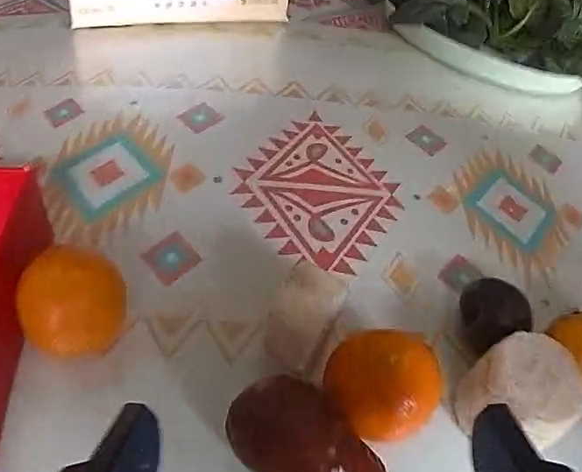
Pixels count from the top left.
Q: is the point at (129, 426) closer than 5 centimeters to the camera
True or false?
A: false
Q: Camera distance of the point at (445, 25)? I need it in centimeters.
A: 31.3 centimeters
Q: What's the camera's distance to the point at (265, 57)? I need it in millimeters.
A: 307 millimeters
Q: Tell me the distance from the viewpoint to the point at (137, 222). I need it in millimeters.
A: 208 millimeters
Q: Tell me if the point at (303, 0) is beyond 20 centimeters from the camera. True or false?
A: true
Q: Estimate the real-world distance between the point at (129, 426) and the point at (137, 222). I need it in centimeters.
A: 12.4 centimeters
